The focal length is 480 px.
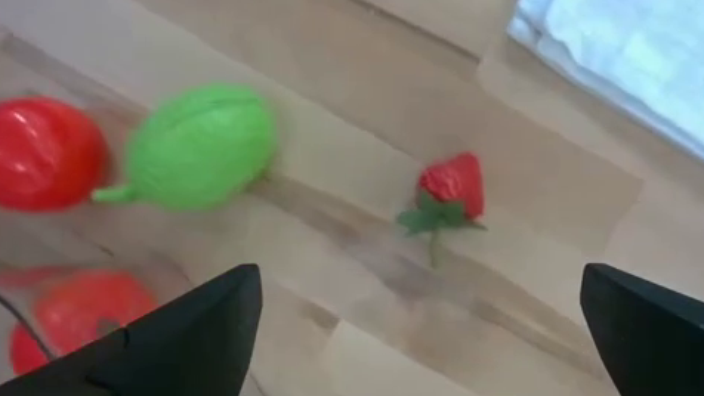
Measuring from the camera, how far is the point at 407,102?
0.233 m

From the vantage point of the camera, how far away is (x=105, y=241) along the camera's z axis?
25.9 centimetres

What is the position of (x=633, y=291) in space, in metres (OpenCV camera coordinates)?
(0.055, 0.018, 0.090)

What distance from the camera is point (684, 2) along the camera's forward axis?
0.203m

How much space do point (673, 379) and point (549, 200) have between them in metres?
0.154

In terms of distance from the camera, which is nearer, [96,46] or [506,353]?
[506,353]

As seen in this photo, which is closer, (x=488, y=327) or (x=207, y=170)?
(x=207, y=170)

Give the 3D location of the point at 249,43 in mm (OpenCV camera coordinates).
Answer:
(-50, -76, 242)

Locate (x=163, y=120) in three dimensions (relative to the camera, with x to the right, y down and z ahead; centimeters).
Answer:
(-7.8, -3.2, 20.6)

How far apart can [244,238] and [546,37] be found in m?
0.173

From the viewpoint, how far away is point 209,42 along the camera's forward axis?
0.245 meters

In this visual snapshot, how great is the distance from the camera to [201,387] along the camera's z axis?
0.077m

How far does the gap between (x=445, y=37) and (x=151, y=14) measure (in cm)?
14.7

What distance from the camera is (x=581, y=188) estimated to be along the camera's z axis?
223 millimetres

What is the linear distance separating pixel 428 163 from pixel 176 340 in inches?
7.00

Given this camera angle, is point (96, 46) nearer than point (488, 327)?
No

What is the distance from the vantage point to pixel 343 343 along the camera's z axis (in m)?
0.244

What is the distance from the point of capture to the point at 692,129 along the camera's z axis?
8.09 inches

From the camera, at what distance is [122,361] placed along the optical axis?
64 millimetres

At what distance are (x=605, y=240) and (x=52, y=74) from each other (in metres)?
0.290

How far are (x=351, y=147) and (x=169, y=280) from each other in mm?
117
